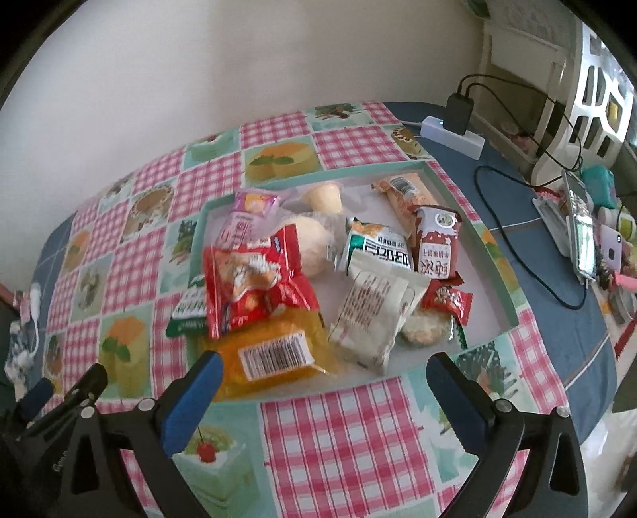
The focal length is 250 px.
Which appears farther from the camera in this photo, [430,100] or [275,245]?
[430,100]

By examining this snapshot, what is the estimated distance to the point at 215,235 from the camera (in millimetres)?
271

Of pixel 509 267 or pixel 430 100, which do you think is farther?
pixel 430 100

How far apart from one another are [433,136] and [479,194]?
0.480 ft

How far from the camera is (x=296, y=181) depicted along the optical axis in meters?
0.275

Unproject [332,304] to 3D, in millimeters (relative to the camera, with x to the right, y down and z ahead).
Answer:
(9, 22, 221)

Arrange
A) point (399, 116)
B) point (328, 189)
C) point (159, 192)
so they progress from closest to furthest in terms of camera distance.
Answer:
point (328, 189)
point (159, 192)
point (399, 116)

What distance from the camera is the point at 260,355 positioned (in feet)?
0.540

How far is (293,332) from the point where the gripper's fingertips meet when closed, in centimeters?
4.6

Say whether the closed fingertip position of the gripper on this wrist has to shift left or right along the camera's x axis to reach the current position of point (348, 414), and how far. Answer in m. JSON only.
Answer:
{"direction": "right", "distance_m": 0.020}

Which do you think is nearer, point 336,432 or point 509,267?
point 336,432

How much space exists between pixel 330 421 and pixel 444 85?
67.8 centimetres

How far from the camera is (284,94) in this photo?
38.4 cm

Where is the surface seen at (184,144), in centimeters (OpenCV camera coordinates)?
(-29.0, -28.5, 39.6)

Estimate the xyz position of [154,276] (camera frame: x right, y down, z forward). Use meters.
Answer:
(-0.215, -0.005, 0.261)

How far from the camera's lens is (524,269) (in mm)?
218

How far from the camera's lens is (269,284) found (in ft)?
0.523

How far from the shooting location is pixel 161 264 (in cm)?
26.9

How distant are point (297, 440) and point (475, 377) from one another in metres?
0.162

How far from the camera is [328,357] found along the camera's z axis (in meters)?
0.178

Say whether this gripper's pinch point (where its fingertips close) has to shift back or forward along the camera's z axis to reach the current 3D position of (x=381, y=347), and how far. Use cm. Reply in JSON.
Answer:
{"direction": "forward", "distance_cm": 4.3}

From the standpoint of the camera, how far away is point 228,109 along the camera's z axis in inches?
15.04

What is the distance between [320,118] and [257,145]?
4.99 inches

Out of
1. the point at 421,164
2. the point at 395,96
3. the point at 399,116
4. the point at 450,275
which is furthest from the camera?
the point at 395,96

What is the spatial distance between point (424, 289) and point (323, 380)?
108 mm

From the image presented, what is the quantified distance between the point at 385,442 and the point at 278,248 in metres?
0.171

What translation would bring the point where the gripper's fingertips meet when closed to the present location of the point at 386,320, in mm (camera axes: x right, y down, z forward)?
(45, -8, 42)
